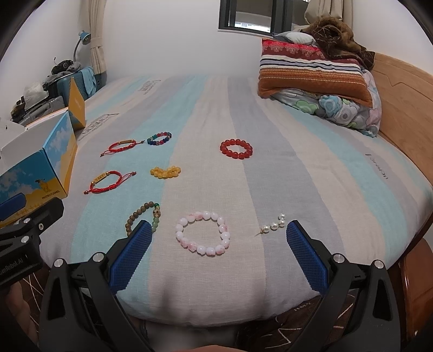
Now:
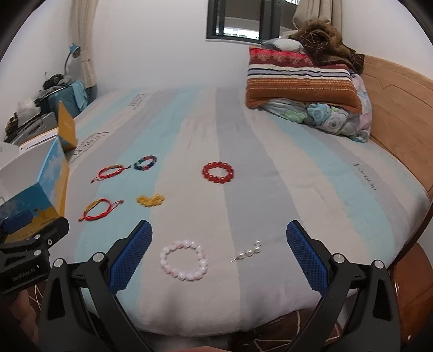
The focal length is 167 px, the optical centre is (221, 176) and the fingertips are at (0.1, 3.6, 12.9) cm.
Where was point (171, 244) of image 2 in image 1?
[189, 215]
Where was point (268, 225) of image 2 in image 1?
[290, 200]
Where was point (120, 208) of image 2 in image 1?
[131, 180]
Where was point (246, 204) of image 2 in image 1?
[267, 179]
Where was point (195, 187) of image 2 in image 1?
[213, 161]
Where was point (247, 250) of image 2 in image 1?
[272, 224]
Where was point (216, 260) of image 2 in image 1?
[239, 233]
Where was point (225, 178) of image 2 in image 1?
[244, 154]
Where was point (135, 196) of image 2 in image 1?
[149, 169]
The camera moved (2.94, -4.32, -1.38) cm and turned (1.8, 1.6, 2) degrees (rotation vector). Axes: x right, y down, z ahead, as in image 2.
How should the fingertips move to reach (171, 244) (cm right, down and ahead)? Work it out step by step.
Match in image 1: (189, 215)
Lens distortion: too large to triangulate
Estimated depth ≈ 24.3 cm
Right of the camera ≈ -7.9 cm
Down from the camera ≈ 10.9 cm
From the fingertips = (right, down, depth) - fingertips = (-7.9, 10.9, 24.3) - (0.1, 3.6, 12.9) = (-8.0, 7.3, 11.4) cm
Would closing now pinch that exact spot? no
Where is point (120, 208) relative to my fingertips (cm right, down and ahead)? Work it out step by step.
Match in image 1: (131, 180)
Lens distortion: too large to triangulate
Estimated depth ≈ 29.2 cm
Right of the camera ≈ -20.6 cm
Down from the camera ≈ 6.6 cm
From the fingertips = (right, down, depth) - fingertips = (-20.6, 6.6, 29.2) - (0.1, 3.6, 12.9) = (-20.7, 3.0, 16.3) cm
Would closing now pinch that exact spot? no
